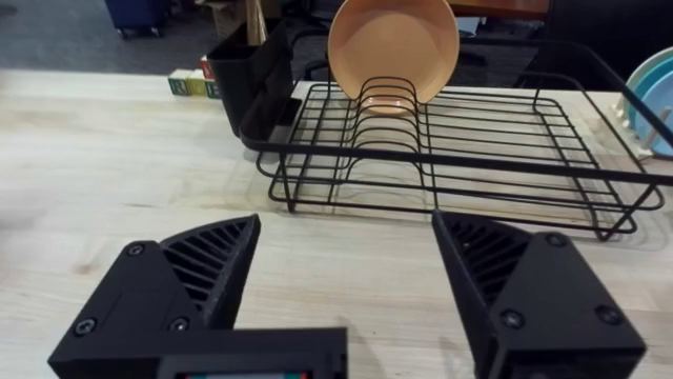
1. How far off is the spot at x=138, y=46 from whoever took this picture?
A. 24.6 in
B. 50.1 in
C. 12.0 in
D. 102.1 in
D
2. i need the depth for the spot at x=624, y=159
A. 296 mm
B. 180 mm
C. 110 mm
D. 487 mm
D
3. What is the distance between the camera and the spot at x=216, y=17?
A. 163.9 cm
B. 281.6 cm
B
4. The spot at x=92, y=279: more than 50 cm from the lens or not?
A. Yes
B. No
B
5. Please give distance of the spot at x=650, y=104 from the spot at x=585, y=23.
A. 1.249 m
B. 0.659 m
B
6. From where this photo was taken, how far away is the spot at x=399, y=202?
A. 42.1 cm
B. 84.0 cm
A
